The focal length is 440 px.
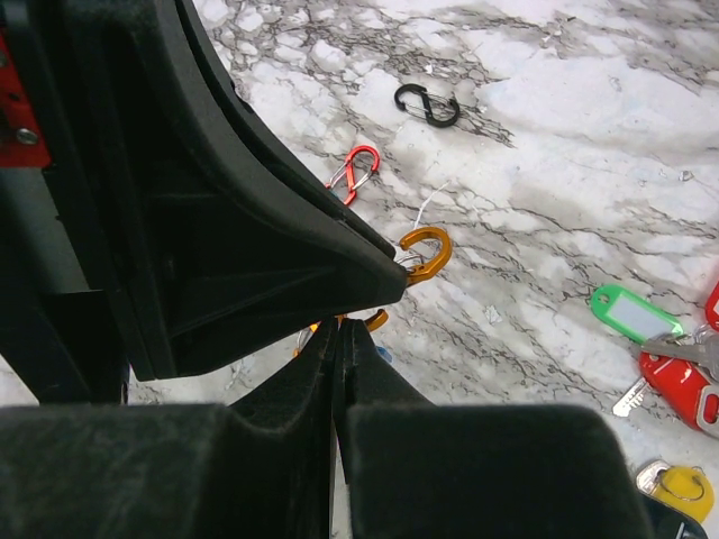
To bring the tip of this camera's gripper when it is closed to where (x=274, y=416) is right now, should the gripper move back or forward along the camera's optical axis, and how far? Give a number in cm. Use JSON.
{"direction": "back", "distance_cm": 7.8}

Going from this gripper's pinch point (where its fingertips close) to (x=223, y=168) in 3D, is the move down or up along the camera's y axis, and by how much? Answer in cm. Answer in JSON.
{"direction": "up", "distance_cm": 3.7}

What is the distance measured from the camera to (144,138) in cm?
7.7

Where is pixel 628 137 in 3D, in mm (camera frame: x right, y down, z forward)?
(170, -85, 278)

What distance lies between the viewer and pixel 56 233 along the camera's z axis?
0.071m

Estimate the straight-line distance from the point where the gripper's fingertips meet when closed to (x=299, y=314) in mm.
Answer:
16

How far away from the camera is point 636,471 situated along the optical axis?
0.705ft

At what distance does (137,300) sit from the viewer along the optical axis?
0.313ft

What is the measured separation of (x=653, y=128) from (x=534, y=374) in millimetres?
177

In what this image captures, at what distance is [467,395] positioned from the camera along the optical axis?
0.796 ft

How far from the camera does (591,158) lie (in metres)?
0.278

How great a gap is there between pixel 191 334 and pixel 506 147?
241 mm

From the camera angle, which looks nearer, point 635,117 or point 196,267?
point 196,267

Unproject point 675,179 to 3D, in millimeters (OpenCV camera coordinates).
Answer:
(189, -56, 263)

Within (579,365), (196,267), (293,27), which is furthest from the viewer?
(293,27)

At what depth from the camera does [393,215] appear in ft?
0.954

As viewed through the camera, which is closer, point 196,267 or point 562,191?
point 196,267

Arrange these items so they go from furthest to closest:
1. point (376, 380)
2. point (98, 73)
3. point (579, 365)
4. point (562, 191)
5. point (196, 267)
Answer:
point (562, 191) > point (579, 365) > point (196, 267) > point (376, 380) > point (98, 73)

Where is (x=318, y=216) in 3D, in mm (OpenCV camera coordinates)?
(-11, -15, 117)

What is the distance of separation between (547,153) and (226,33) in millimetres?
292

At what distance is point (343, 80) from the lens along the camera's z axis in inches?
13.42

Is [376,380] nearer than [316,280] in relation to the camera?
Yes

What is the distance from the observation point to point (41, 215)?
2.65 inches

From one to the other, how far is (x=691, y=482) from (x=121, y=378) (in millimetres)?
247

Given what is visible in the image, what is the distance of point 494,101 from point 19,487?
32.9 centimetres

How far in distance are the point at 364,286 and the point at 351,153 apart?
7.17 inches

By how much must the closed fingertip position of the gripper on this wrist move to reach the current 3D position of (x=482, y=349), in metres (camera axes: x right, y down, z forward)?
(0.075, 0.026, 0.101)
